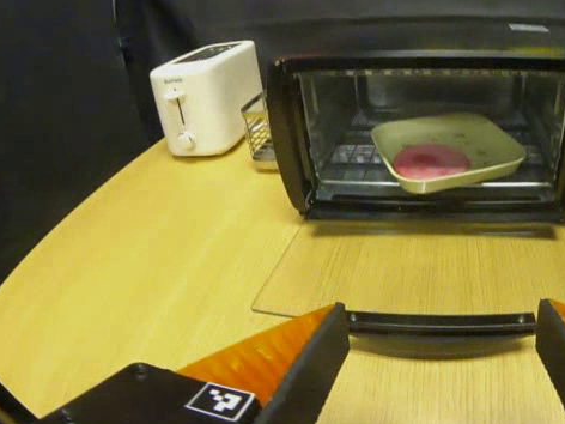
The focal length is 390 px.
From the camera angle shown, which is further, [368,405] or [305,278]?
[305,278]

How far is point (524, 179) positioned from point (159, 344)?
0.425m

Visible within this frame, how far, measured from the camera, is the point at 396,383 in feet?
0.851

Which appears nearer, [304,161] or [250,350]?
[250,350]

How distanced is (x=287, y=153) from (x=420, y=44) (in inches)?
7.18

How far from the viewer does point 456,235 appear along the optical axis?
0.375 meters

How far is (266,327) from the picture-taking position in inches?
13.44

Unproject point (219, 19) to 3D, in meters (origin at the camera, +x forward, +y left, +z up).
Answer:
(0.791, 0.189, 0.476)

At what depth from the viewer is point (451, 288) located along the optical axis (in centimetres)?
31.9

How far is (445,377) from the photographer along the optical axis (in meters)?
0.249

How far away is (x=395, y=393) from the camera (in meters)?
0.253

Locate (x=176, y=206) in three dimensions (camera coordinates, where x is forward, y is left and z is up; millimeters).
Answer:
(545, 157, 3)

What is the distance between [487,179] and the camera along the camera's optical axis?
0.346 meters

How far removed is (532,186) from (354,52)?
0.239 m

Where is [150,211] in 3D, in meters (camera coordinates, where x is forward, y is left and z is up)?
(0.545, 0.200, -0.007)

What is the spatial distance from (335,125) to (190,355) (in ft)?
1.123

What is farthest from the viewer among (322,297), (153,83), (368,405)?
(153,83)

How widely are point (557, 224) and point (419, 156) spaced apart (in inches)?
7.06

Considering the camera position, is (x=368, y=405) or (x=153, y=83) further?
(x=153, y=83)

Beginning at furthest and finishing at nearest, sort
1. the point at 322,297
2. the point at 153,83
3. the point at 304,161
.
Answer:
the point at 153,83 > the point at 304,161 > the point at 322,297

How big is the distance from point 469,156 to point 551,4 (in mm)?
516

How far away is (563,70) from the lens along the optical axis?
0.236 m

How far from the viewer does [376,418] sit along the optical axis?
24.0 centimetres
